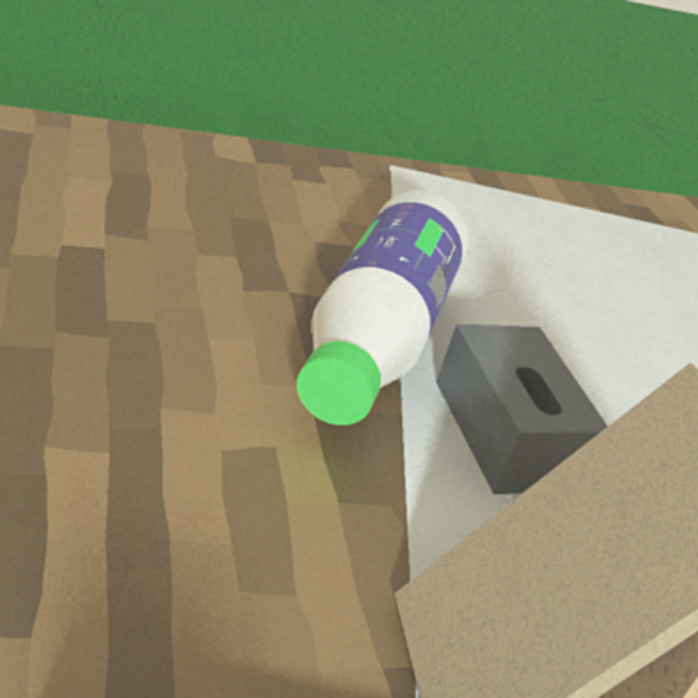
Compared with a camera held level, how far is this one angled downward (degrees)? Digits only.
34
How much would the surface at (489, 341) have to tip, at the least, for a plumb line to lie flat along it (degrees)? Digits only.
90
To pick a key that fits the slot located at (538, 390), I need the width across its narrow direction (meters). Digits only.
0.011
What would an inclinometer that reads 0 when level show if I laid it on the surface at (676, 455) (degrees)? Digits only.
59
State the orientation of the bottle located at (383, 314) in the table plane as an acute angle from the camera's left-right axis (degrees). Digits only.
73
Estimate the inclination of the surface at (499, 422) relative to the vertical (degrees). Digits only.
0
